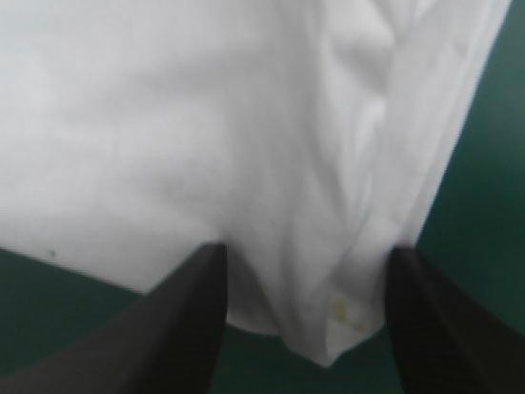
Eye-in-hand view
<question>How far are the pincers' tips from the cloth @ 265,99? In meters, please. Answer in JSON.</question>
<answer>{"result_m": 0.05}</answer>
